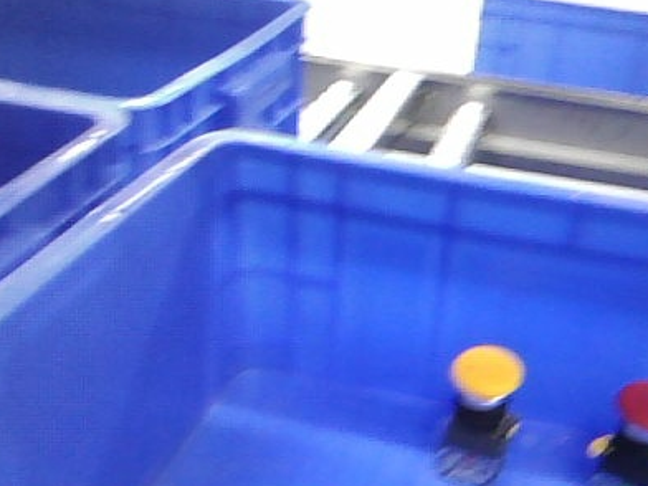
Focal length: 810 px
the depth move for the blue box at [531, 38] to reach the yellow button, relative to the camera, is closer
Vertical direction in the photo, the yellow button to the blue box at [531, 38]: up.
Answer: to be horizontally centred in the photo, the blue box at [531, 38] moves left.
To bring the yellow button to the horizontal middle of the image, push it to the left.
